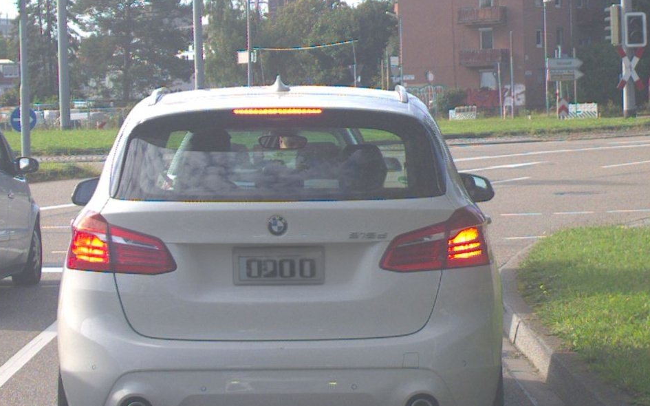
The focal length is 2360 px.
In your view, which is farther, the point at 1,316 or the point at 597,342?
the point at 1,316

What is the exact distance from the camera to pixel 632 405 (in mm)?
10595

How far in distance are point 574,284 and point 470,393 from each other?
8051mm

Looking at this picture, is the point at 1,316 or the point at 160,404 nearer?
the point at 160,404

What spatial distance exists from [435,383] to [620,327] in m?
4.72

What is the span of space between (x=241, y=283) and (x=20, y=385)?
407 centimetres

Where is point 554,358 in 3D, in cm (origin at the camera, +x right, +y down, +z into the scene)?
(128, 86, 1318)

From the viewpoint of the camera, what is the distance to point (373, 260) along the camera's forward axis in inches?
351

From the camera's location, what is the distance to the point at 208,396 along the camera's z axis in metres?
8.82

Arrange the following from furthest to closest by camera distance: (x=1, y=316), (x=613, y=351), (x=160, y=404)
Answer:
(x=1, y=316)
(x=613, y=351)
(x=160, y=404)

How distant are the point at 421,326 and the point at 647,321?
17.0 feet

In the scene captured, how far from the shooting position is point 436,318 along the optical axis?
8.88 m

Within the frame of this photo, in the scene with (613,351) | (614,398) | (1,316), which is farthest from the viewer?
(1,316)

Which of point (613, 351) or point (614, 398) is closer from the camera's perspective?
point (614, 398)

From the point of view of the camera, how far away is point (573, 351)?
42.4 ft

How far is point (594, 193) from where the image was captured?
34044 millimetres

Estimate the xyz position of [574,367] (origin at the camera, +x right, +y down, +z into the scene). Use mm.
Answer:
(1307, 851, 12363)

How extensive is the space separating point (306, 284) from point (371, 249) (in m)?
0.29

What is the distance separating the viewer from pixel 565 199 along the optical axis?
105 ft

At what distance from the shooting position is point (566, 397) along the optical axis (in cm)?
1230

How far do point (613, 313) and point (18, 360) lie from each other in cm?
358

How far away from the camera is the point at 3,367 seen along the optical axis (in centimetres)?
1344

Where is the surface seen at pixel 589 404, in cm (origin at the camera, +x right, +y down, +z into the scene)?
(127, 96, 1137)
